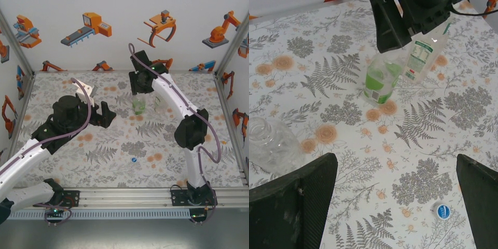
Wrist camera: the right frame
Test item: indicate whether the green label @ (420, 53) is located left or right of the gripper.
For the green label @ (420, 53), it's right.
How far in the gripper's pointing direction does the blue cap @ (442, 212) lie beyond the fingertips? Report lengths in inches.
2.4 in forward.
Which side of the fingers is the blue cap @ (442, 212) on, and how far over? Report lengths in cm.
9.1 cm to the right, more or less.
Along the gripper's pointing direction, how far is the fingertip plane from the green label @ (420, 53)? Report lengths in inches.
Roughly 12.8 in ahead of the tips.
